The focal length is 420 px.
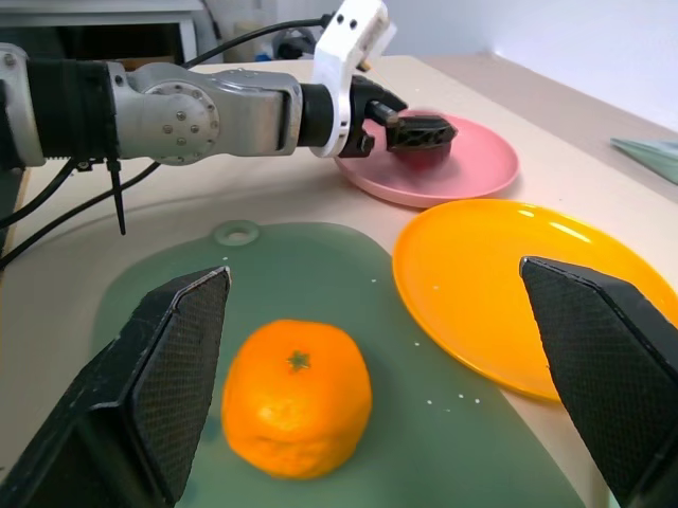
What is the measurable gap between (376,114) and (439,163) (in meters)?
0.11

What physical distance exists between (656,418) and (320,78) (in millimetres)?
327

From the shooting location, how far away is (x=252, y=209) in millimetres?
375

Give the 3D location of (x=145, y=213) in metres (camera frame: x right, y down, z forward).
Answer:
(-0.162, -0.035, 0.359)

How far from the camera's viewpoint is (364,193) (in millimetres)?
403

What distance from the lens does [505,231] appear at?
36.4 centimetres

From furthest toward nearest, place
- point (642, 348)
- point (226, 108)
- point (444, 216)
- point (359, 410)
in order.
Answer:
1. point (444, 216)
2. point (226, 108)
3. point (359, 410)
4. point (642, 348)

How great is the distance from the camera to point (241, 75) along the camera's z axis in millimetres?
298

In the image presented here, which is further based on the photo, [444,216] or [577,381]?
[444,216]

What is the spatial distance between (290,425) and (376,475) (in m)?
0.06

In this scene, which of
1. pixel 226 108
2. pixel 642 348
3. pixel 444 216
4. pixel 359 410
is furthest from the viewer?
pixel 444 216

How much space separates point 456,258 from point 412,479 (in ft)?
0.58

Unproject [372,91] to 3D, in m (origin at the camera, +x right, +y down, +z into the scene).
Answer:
(0.032, -0.135, 0.347)

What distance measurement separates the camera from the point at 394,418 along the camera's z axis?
227 millimetres

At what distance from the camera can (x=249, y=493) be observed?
19.4 cm

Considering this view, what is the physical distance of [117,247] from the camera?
0.32 m

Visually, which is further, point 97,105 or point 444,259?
point 444,259

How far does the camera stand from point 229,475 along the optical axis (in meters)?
0.20

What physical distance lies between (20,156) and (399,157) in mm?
311

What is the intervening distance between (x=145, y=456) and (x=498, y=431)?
214 mm

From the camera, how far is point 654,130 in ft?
1.80

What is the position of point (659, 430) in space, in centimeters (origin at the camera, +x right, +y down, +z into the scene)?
(4.7, 2.6, 6.0)

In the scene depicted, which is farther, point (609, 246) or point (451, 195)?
point (451, 195)
